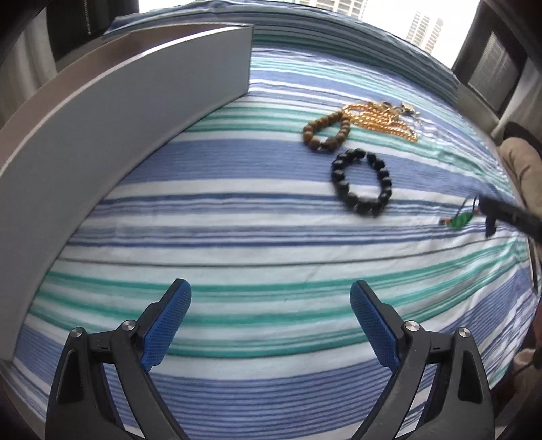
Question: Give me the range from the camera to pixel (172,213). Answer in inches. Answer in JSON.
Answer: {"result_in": 5.8}

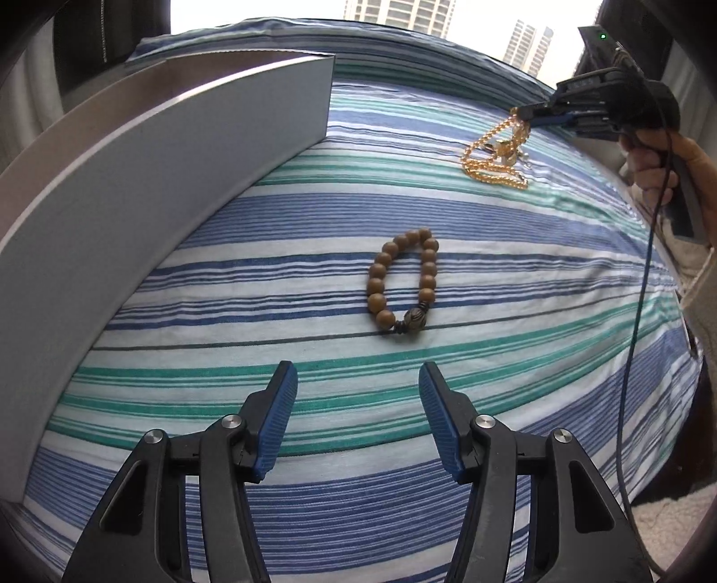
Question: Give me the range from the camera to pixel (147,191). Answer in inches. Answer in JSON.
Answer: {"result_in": 4.6}

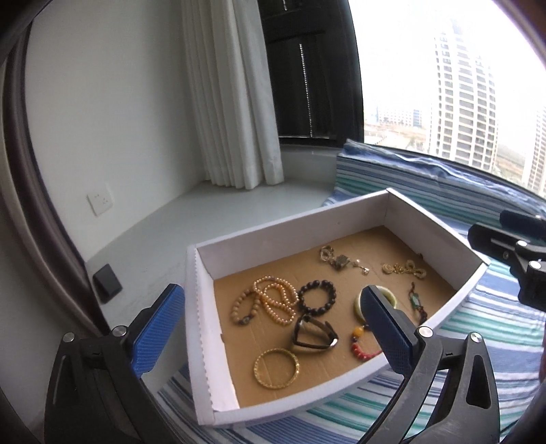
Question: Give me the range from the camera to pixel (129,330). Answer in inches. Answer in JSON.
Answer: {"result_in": 2.5}

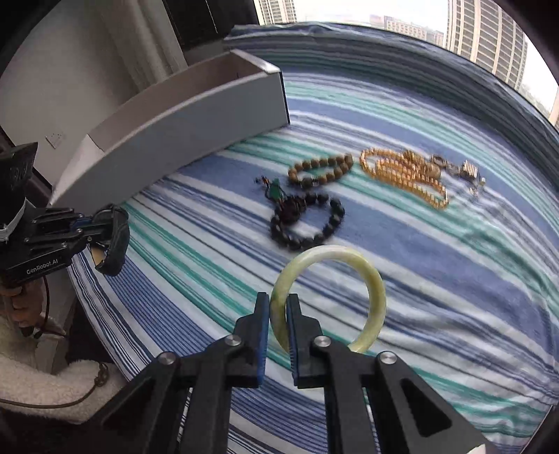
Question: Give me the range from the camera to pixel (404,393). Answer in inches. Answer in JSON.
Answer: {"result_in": 1.9}

